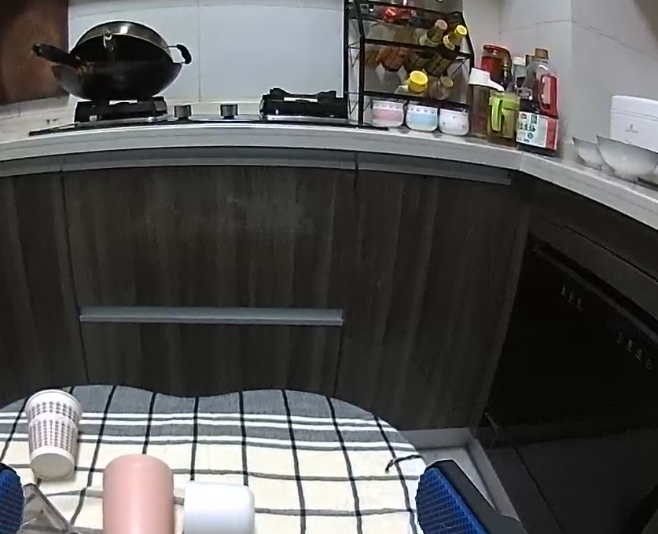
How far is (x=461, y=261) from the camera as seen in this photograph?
106.4 cm

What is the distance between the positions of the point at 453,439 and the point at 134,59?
1255 mm

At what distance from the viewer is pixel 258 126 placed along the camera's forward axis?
0.888 meters

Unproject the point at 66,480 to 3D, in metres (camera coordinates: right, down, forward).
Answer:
(-0.287, 0.238, 0.444)

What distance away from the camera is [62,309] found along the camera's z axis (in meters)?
0.955

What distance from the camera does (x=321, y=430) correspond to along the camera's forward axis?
59.6cm

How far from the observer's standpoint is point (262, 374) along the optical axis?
1.083 m

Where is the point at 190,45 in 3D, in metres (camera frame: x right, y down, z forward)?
(-0.381, -0.684, 1.324)

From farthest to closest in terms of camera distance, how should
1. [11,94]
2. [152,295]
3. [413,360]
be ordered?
1. [11,94]
2. [413,360]
3. [152,295]

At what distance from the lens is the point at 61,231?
89.8 cm

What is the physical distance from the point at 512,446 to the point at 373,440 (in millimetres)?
601

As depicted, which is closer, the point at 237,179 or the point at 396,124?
the point at 237,179

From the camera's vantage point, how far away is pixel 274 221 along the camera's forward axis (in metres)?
0.972

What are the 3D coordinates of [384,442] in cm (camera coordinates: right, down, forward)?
(7.6, 21.9, 58.8)

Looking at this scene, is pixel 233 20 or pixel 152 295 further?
pixel 233 20

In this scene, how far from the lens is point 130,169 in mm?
883

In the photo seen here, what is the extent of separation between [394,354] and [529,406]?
0.343m

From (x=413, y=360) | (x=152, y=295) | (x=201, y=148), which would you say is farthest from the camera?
(x=413, y=360)

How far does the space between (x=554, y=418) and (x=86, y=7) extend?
5.396 ft

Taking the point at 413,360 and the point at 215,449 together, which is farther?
the point at 413,360

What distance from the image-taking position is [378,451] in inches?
22.40

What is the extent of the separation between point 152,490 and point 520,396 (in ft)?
2.854

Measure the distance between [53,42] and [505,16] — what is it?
1.366 m
